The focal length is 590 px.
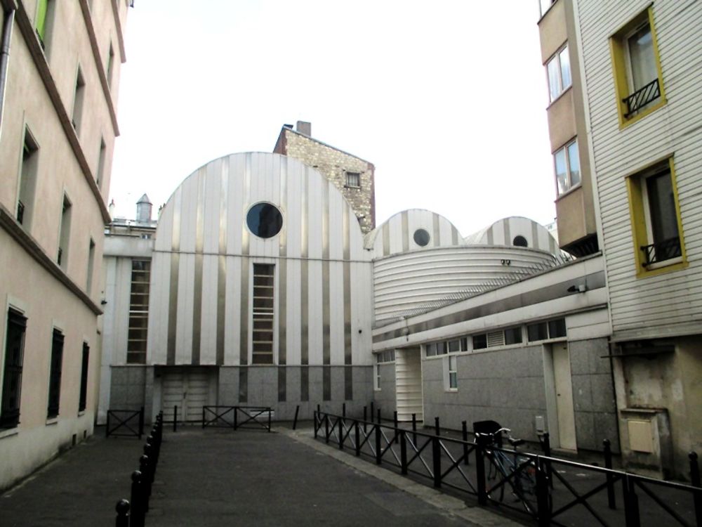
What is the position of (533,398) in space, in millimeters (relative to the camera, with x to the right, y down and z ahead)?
(4488, 3312, 14469)

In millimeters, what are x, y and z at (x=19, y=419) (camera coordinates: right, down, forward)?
(-5599, 2625, 9914)

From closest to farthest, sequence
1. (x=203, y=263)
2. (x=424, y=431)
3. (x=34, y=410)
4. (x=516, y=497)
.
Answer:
(x=516, y=497)
(x=34, y=410)
(x=424, y=431)
(x=203, y=263)

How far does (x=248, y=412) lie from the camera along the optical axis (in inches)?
960

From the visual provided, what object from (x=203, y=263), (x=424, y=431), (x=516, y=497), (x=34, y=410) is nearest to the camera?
(x=516, y=497)

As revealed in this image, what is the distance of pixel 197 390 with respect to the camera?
25.3 m

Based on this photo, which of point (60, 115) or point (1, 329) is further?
point (60, 115)

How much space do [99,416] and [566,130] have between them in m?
19.8

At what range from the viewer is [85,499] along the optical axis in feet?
28.2

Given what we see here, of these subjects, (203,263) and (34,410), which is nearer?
(34,410)

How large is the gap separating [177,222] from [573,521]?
70.5ft

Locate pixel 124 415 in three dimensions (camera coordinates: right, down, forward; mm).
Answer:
(-8884, 5964, 23047)

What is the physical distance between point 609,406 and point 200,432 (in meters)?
14.0

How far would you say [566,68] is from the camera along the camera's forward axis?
579 inches

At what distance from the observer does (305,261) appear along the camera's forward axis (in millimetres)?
26859

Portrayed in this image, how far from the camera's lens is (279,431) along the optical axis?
69.0 ft

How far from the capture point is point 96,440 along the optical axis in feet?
56.3

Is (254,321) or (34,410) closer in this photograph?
(34,410)

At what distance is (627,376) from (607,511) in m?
4.14

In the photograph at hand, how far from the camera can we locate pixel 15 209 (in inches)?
371

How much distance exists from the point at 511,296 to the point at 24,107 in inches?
467

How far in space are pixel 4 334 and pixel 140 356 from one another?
15.8 m

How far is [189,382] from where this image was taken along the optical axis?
25266 millimetres
